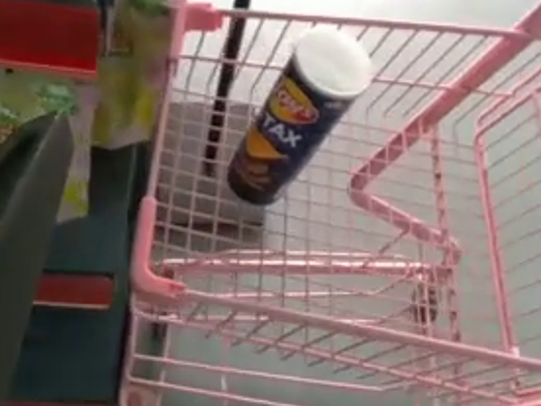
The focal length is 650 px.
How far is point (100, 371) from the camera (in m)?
1.024
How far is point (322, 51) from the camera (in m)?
0.528
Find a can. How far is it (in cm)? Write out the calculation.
Location: (328, 75)
Edges: (267, 98), (324, 136)
Apparent span = sqrt((324 - 267)^2 + (136 - 98)^2) = 69 px
Physical span ≈ 5.9 cm
Depth = focal length * physical span / apparent span = 650 * 5.9 / 69 = 55.6 cm
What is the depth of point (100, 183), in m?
0.750
